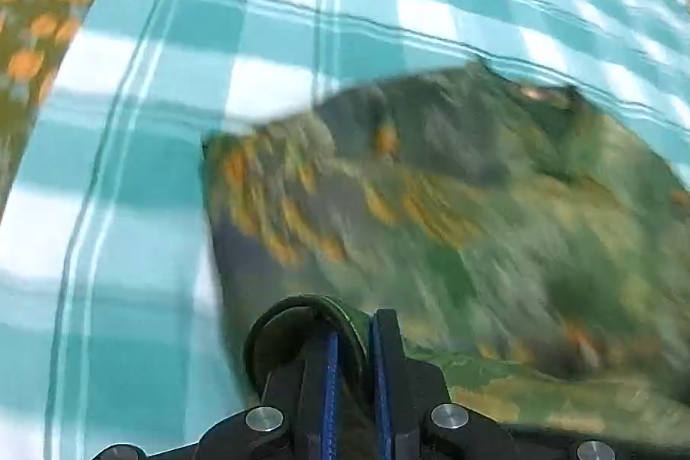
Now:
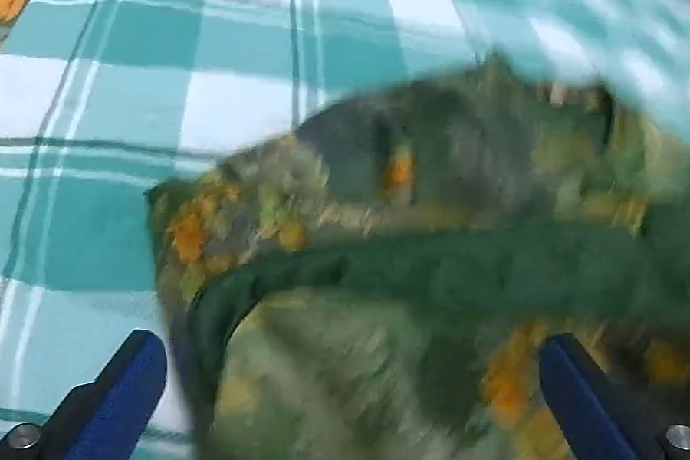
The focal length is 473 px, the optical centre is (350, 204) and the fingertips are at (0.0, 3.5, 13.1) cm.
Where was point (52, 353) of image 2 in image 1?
[122, 252]
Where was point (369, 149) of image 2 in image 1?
[365, 122]
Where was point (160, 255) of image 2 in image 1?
[211, 185]
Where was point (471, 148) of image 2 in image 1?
[442, 127]
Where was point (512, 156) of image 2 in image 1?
[478, 137]
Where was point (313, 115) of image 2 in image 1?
[329, 97]
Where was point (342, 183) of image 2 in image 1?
[345, 145]
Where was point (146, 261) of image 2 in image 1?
[198, 190]
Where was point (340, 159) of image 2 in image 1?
[344, 129]
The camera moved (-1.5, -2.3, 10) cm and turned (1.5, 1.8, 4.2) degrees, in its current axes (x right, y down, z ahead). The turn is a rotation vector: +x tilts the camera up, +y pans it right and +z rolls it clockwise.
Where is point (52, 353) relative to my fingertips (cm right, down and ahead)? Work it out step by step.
Match in image 1: (122, 252)
Lens distortion: too large to triangulate
Depth ≈ 19.1 cm
Right of the camera ≈ -14.7 cm
Down from the camera ≈ 7.3 cm
Offset = (right, down, depth) − fingertips = (-14.7, 7.3, 19.1) − (0.0, 3.5, 13.1) = (-14.7, 3.8, 6.0) cm
Is that point where the fingertips would close? no
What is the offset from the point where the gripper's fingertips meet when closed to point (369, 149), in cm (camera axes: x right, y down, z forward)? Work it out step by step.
Match in image 1: (365, 122)
Lens distortion: small
Corrected for the turn = (365, 122) rotated by (-1.5, -1.8, -4.2) degrees = (345, 134)
Shift in x = 345 − 369 = -24 px
Pixels from centre = 345 − 350 = -5 px
Depth = (focal length × move right − pixels from centre × move ahead) / shift = (473 × (-1.5) − (-5) × 10) / (-24) = (-709.5 − (-50)) / (-24) = -659.5 / (-24) = 27.5 cm
Right of the camera = (x − centre x) × depth / focal length = (369 − 350) × 27.5 / 473 = 1.1 cm
Down from the camera = (y − centre y) × depth / focal length = (149 − 204) × 27.5 / 473 = -3.2 cm
Offset = (right, down, depth) − fingertips = (1.1, -3.2, 27.5) − (0.0, 3.5, 13.1) = (1.1, -6.7, 14.4) cm
Is that point where the fingertips would close? no
